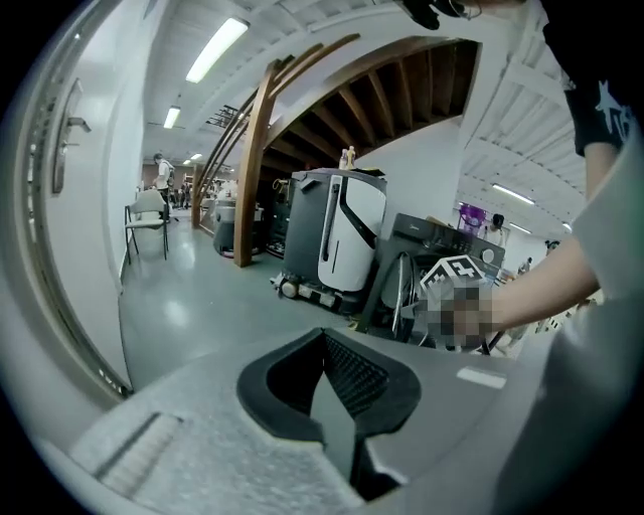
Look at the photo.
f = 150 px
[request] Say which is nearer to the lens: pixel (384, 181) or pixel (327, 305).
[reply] pixel (384, 181)
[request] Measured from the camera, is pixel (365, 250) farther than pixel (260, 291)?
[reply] No.
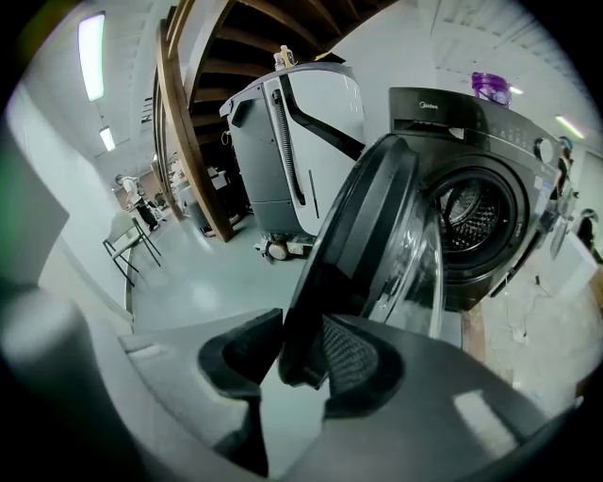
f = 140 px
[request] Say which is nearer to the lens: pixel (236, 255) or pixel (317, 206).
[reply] pixel (317, 206)
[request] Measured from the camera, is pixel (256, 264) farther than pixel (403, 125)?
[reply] Yes.
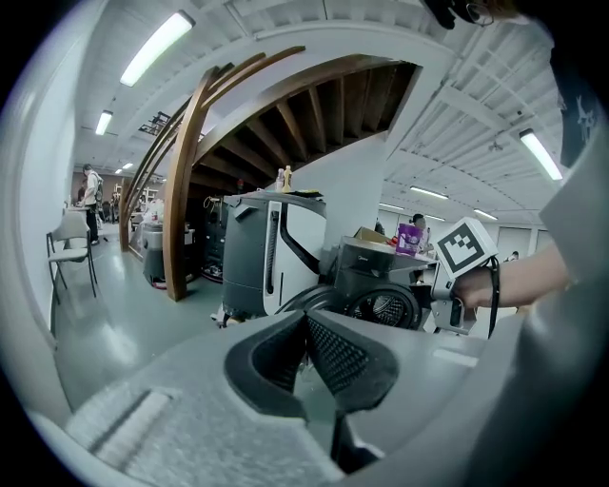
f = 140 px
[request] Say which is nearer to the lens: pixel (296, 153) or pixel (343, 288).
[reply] pixel (343, 288)
